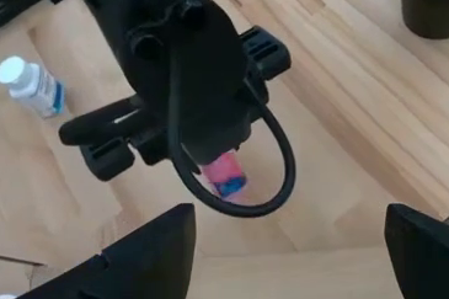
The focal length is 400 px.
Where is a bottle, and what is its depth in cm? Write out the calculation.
Position in the image: (35, 87)
Edge pixels: (20, 103), (43, 66)
Size in the image = √((43 - 20)² + (103 - 66)²) = 44 px
Actual size ≈ 5.5 cm
Distance from the camera = focal length · actual size / size in the image = 400 · 5.5 / 44 = 50.0 cm
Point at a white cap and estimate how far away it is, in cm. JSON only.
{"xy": [12, 73], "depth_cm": 49.0}
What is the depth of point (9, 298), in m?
0.327
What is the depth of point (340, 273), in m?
0.365
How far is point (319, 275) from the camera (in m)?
0.368
